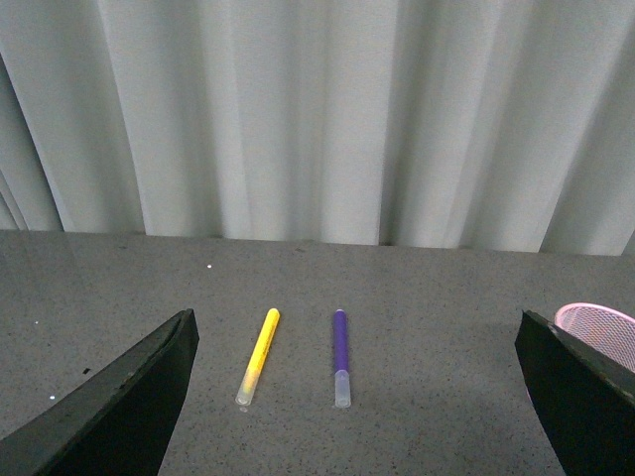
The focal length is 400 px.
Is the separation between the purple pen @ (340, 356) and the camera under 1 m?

Yes.

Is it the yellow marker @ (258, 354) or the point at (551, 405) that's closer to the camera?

The point at (551, 405).

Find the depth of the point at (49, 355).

Roughly 0.436 m.

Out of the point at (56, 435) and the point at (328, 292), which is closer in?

The point at (56, 435).

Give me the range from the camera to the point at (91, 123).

Roughly 0.593 m.

